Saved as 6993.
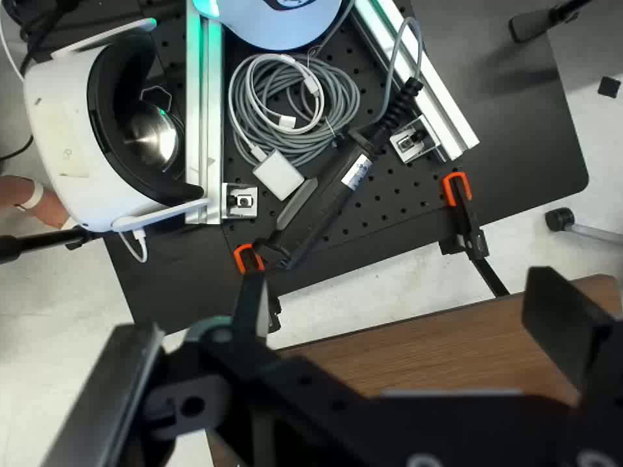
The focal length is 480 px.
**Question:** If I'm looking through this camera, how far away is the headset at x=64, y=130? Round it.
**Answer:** 0.42 m

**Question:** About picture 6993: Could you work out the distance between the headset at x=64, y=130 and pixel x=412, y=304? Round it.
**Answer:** 1.22 m

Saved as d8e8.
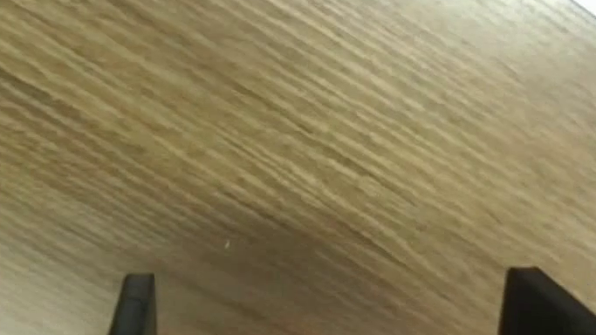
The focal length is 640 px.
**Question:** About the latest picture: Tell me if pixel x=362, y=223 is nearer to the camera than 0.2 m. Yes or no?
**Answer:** no

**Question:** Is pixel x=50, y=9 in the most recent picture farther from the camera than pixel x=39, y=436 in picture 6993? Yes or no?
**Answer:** no

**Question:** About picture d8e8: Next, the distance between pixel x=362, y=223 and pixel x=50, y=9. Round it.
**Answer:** 0.13 m

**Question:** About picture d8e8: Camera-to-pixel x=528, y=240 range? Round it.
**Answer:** 0.25 m

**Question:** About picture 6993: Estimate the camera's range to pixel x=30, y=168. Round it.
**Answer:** 1.37 m

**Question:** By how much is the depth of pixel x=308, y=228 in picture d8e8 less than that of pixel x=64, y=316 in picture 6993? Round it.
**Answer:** 1.20 m

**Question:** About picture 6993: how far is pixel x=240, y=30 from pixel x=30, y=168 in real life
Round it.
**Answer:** 1.11 m

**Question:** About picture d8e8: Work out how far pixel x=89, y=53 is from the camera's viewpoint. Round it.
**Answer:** 0.21 m

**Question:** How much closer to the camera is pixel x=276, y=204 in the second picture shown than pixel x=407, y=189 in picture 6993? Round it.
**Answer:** 0.37 m

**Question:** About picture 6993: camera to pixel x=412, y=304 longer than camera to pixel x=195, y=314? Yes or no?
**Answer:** yes

